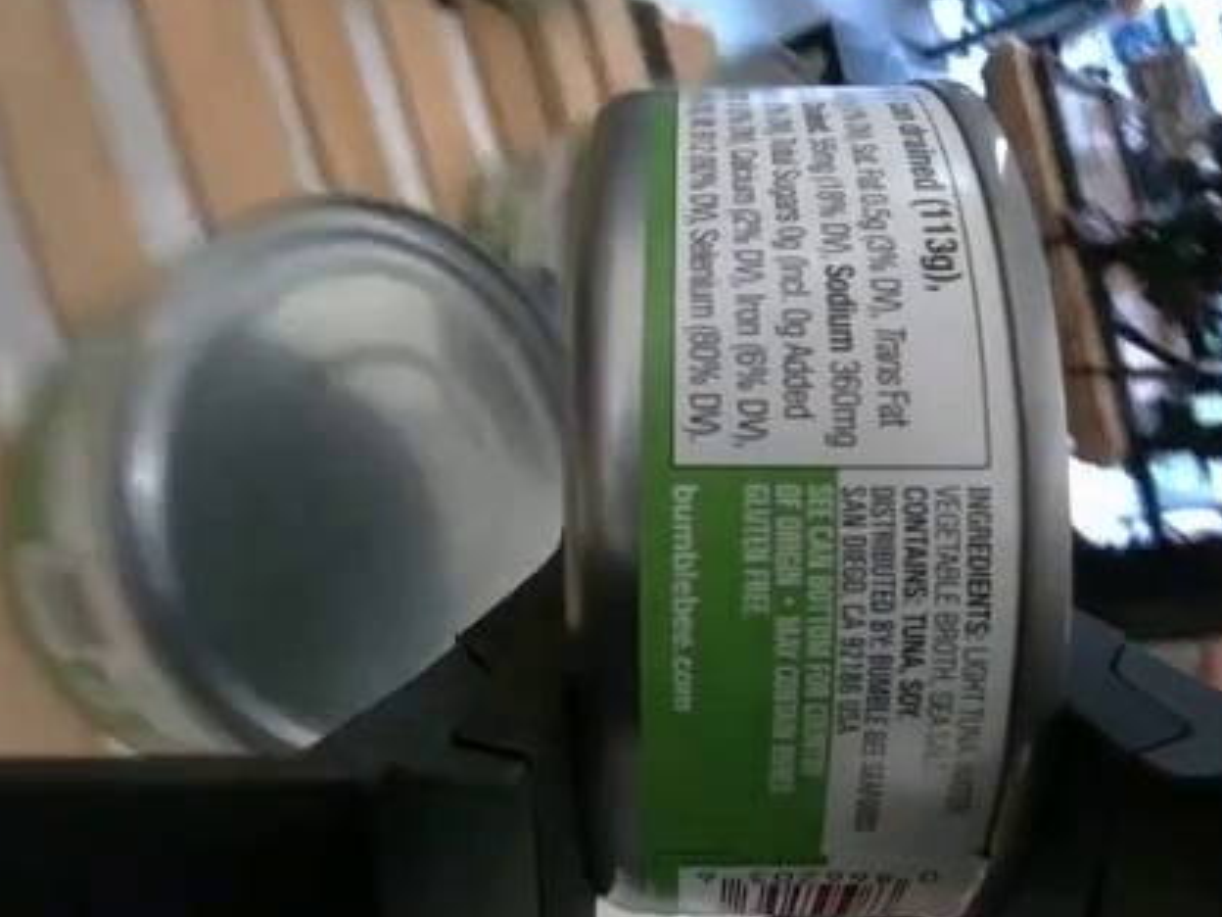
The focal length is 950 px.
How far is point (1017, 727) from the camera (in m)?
0.07
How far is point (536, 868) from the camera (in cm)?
6.0
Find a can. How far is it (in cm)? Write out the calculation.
Position in the image: (821, 542)
Edges: (571, 502), (1064, 502)
Apparent size = 1064 - 571 = 493 px
True size ~ 3.4 cm
Depth = focal length * true size / apparent size = 950 * 3.4 / 493 = 6.6 cm
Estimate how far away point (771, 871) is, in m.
0.07
